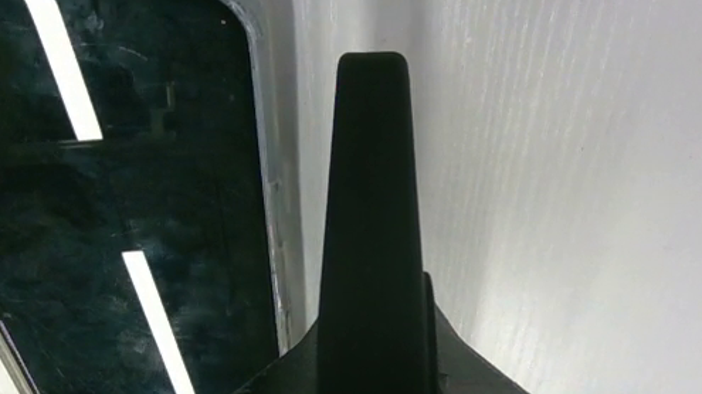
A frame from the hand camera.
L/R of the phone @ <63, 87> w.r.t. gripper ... Left.
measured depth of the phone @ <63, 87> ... 11.9 cm.
